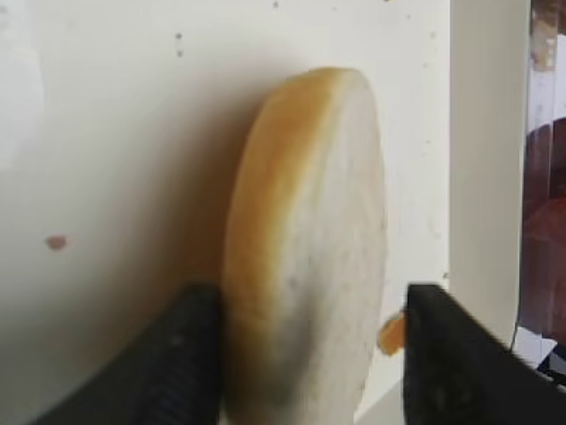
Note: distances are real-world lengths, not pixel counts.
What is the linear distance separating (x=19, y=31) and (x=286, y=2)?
0.068m

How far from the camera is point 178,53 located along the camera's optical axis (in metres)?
0.144

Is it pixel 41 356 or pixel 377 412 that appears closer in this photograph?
pixel 41 356

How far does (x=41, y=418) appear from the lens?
0.258 ft

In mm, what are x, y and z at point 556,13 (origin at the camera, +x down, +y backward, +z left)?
(-69, -233, -94)

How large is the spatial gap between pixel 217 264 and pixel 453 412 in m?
0.083

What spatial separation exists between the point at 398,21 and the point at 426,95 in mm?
31

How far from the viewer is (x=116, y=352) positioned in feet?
0.484

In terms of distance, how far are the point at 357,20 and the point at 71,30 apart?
88mm

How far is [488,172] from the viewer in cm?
24.0

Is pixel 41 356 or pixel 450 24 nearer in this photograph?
pixel 41 356

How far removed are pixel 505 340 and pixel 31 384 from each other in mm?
180

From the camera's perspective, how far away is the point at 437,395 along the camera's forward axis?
98 millimetres

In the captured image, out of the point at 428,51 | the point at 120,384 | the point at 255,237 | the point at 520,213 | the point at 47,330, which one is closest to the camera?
the point at 120,384

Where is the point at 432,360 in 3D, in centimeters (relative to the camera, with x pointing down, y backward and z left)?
(2.1, -10.0, -2.1)

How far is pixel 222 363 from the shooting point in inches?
4.75

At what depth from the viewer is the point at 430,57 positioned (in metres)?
0.222

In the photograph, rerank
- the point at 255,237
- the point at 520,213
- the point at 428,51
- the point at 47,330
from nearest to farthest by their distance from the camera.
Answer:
1. the point at 255,237
2. the point at 47,330
3. the point at 428,51
4. the point at 520,213

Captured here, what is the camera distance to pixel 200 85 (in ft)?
0.492

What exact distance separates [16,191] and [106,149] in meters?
0.019

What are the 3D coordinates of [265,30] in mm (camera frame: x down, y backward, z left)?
(-43, -162, 4)

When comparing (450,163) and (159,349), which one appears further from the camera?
(450,163)

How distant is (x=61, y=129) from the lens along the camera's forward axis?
12.8cm
